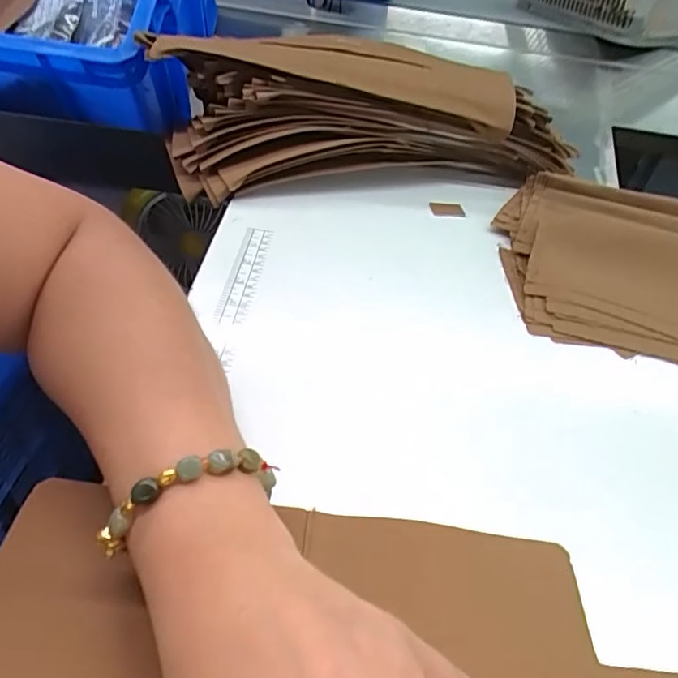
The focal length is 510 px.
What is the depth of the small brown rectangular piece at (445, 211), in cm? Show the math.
Opposite edges: (430, 209), (463, 210)
Actual size ≈ 3.3 cm
Size in the image = sqrt((463 - 430)^2 + (210 - 209)^2) = 33 px
Distance = focal length * actual size / size in the image = 510 * 3.3 / 33 = 51.0 cm
